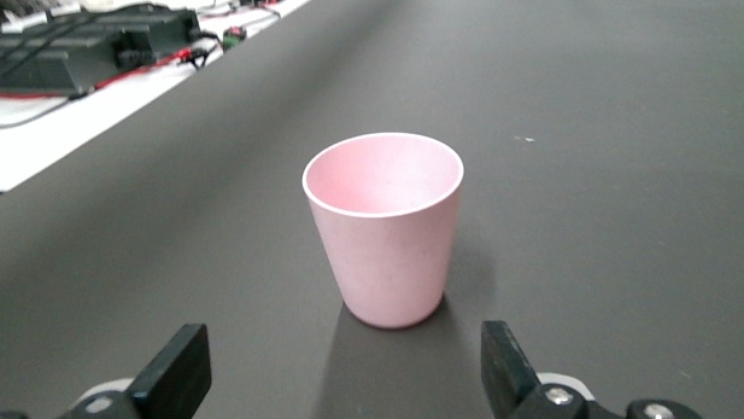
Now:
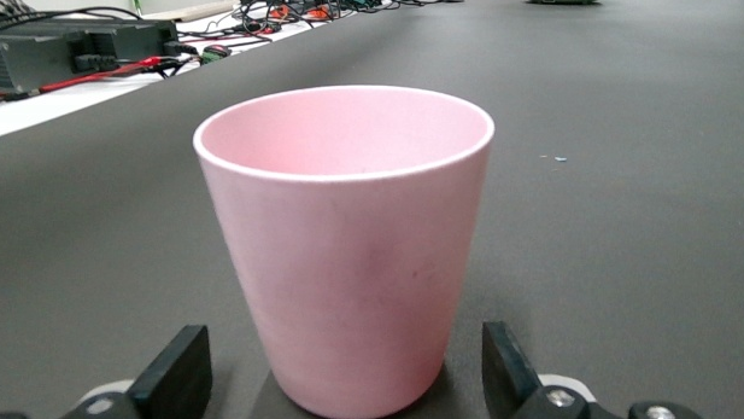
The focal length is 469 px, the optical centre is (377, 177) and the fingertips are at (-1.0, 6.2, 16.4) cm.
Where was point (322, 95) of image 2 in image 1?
[360, 143]
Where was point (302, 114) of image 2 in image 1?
[351, 159]
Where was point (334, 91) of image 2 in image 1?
[367, 139]
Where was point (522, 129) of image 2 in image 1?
[503, 111]
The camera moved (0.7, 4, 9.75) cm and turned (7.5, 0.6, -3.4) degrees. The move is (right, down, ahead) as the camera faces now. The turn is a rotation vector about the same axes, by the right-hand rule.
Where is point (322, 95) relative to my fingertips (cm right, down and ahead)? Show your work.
In image 1: (360, 143)
Lens distortion: small
Corrected for the turn = (360, 143) rotated by (-7.5, -0.6, 3.4) degrees = (355, 203)
Parallax in y = 203 - 95 = 108 px
Pixels from centre = 203 - 177 = 26 px
Depth = (focal length * move down - pixels from centre * move ahead) / parallax = (469 * 4 - 26 * 9.75) / 108 = (1876 - 253.5) / 108 = 1622.5 / 108 = 15.0 cm
Right of the camera = (x - centre x) * depth / focal length = (322 - 377) * 15.0 / 469 = -1.8 cm
Down from the camera = (y - centre y) * depth / focal length = (95 - 177) * 15.0 / 469 = -2.6 cm
From the fingertips = (right, down, depth) - fingertips = (-1.8, -2.6, 15.0) - (-1.0, 6.2, 16.4) = (-0.8, -8.8, -1.4) cm
Between the fingers? no
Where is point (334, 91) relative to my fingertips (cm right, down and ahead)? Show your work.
In image 1: (367, 139)
Lens distortion: small
Corrected for the turn = (367, 139) rotated by (-7.5, -0.6, 3.4) degrees = (363, 200)
Parallax in y = 200 - 91 = 109 px
Pixels from centre = 200 - 177 = 23 px
Depth = (focal length * move down - pixels from centre * move ahead) / parallax = (469 * 4 - 23 * 9.75) / 109 = (1876 - 224.25) / 109 = 1651.75 / 109 = 15.2 cm
Right of the camera = (x - centre x) * depth / focal length = (334 - 377) * 15.2 / 469 = -1.4 cm
Down from the camera = (y - centre y) * depth / focal length = (91 - 177) * 15.2 / 469 = -2.8 cm
From the fingertips = (right, down, depth) - fingertips = (-1.4, -2.8, 15.2) - (-1.0, 6.2, 16.4) = (-0.4, -9.0, -1.2) cm
Between the fingers? no
